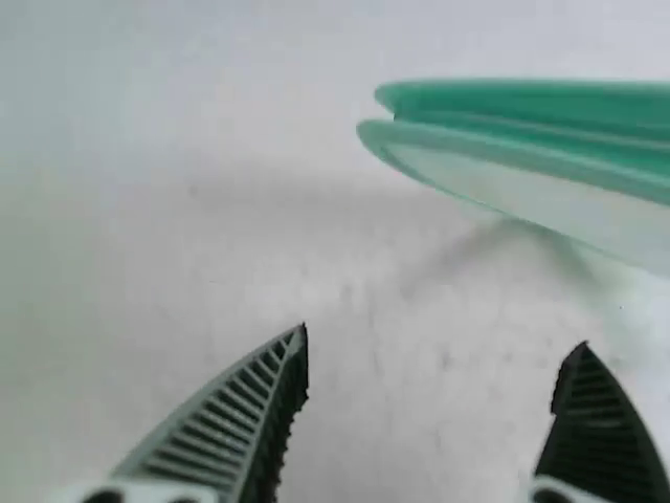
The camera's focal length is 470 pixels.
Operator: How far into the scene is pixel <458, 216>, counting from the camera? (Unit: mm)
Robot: 289 millimetres.
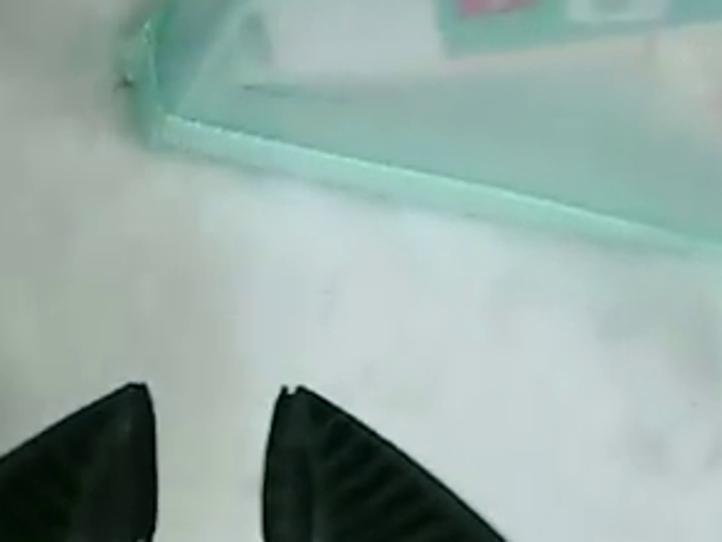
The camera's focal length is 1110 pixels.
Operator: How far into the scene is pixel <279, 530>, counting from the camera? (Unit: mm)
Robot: 127 millimetres.
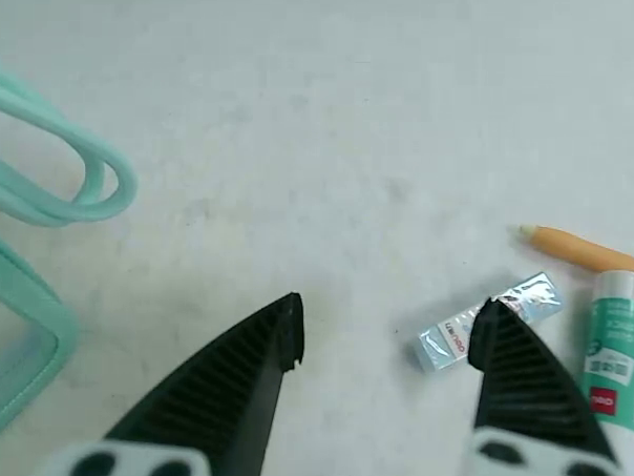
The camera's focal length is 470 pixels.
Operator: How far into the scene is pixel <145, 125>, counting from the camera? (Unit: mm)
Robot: 233 millimetres.
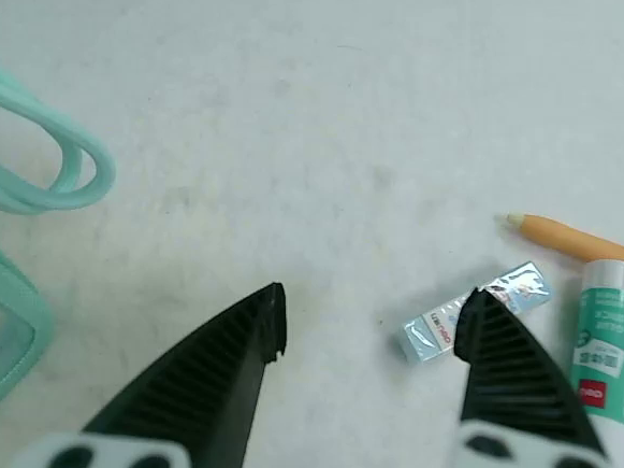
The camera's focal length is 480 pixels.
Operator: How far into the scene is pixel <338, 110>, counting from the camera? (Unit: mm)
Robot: 236 millimetres.
